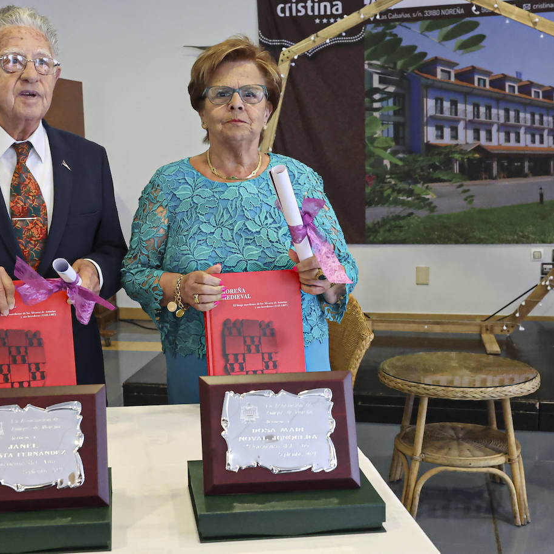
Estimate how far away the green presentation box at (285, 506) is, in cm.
107.6
